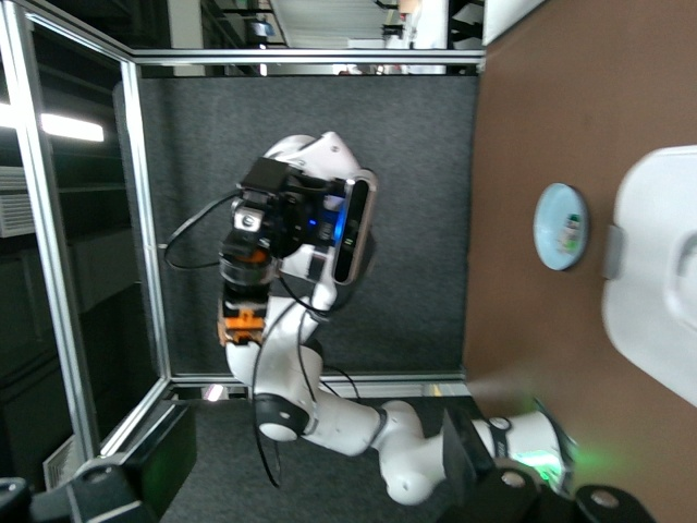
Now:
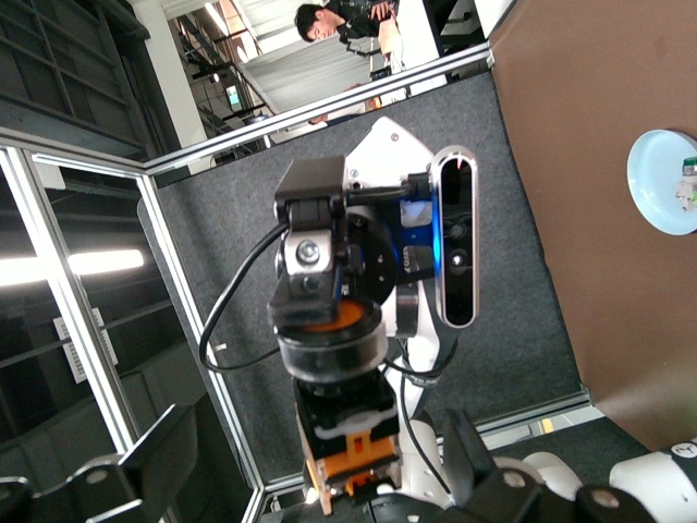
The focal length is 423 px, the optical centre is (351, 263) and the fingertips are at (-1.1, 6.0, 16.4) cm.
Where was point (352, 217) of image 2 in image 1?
[288, 197]
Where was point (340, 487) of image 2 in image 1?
[232, 336]
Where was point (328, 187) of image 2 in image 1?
[269, 188]
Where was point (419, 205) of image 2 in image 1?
[338, 198]
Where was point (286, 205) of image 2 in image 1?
[244, 190]
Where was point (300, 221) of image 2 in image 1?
[249, 201]
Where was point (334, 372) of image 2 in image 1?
[243, 281]
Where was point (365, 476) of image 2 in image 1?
[245, 334]
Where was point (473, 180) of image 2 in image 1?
[372, 196]
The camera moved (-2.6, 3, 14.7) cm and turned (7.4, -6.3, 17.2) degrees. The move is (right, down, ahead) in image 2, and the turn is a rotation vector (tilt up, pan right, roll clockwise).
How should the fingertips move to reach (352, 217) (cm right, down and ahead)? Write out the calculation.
In image 1: (288, 197)
Lens distortion: small
Without the rotation = (288, 197) rotated by (-7.4, 6.3, -17.2) degrees = (326, 266)
Disparity in y = 266 − 217 = 49 px
Pixels from centre = 266 − 263 = 3 px
Depth = (focal length × move down − pixels from centre × move ahead) / disparity = (423 × 3 − 3 × 14.7) / 49 = (1269 − 44.1) / 49 = 1224.9 / 49 = 25.0 cm
Right of the camera = (x − centre x) × depth / focal length = (352 − 351) × 25.0 / 423 = 0.1 cm
Down from the camera = (y − centre y) × depth / focal length = (217 − 263) × 25.0 / 423 = -2.7 cm
From the fingertips = (right, down, depth) − fingertips = (0.1, -2.7, 25.0) − (-1.1, 6.0, 16.4) = (1.2, -8.7, 8.6) cm
If I closed now, would that point be between the fingertips? no
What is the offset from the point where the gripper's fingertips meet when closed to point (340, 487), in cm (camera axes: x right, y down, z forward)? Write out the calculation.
In image 1: (232, 336)
Lens distortion: small
Without the rotation = (232, 336) rotated by (-7.4, 6.3, -17.2) degrees = (312, 417)
Disparity in y = 417 − 487 = -70 px
Pixels from centre = 417 − 263 = 154 px
Depth = (focal length × move down − pixels from centre × move ahead) / disparity = (423 × 3 − 154 × 14.7) / (-70) = (1269 − 2263.8) / (-70) = -994.8 / (-70) = 14.2 cm
Right of the camera = (x − centre x) × depth / focal length = (340 − 351) × 14.2 / 423 = -0.4 cm
Down from the camera = (y − centre y) × depth / focal length = (487 − 263) × 14.2 / 423 = 7.5 cm
From the fingertips = (right, down, depth) − fingertips = (-0.4, 7.5, 14.2) − (-1.1, 6.0, 16.4) = (0.7, 1.5, -2.2) cm
If I closed now, would that point be between the fingertips? maybe
